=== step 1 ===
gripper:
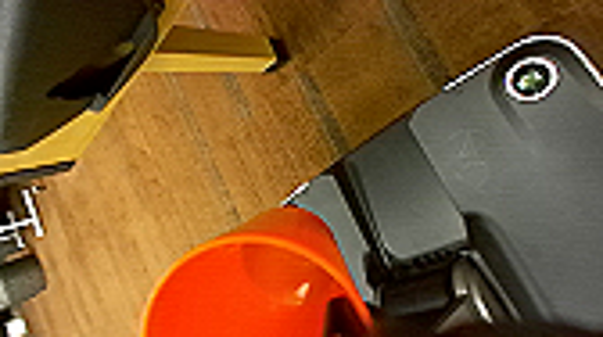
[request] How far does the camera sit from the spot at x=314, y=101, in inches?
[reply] 38.8 inches
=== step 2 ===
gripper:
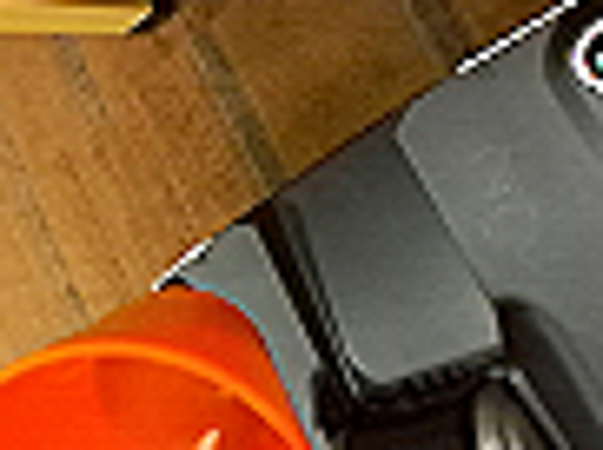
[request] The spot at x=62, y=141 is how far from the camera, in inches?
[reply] 46.8 inches
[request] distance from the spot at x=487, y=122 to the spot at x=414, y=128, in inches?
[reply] 2.5 inches
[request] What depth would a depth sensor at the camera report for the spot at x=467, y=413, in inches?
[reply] 19.6 inches
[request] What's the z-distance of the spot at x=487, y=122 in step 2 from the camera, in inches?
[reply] 20.7 inches
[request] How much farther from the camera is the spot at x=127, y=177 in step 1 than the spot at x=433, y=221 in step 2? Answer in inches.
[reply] 53.7 inches
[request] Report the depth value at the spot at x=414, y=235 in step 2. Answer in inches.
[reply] 24.1 inches
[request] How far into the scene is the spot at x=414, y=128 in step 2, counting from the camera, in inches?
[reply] 22.1 inches
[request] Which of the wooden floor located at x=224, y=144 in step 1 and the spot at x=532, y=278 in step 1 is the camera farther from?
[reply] The wooden floor located at x=224, y=144 in step 1
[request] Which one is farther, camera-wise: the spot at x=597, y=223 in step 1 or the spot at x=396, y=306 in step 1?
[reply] The spot at x=396, y=306 in step 1
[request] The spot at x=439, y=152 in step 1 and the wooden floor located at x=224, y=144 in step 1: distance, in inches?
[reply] 37.4 inches
